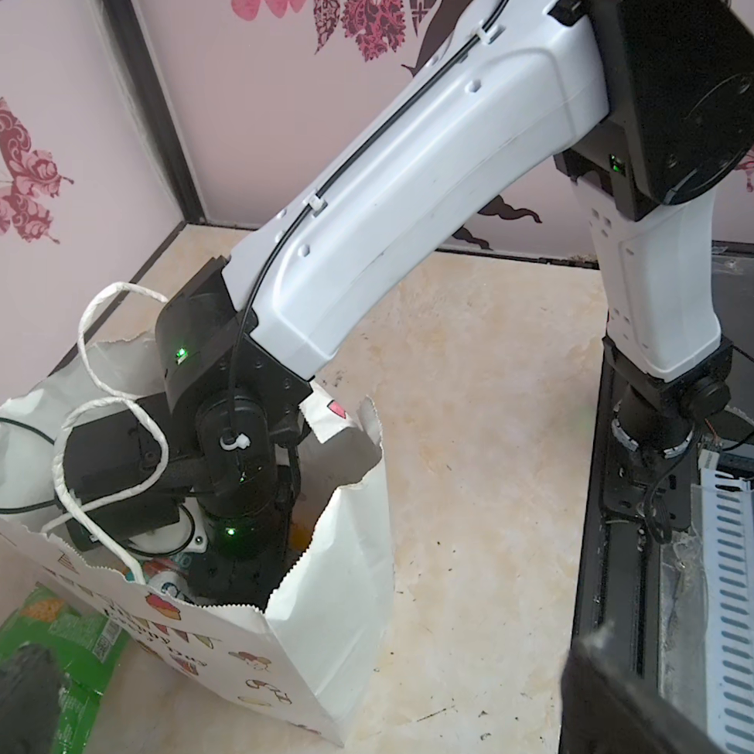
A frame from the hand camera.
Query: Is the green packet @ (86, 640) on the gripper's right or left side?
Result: left
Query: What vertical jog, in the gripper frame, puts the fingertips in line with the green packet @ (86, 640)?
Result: 31.6 cm down
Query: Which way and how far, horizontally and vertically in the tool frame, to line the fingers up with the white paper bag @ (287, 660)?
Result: 0.5 cm to the left, 14.4 cm down
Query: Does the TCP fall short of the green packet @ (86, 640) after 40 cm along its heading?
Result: no
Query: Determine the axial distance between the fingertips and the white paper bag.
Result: 11.0 cm
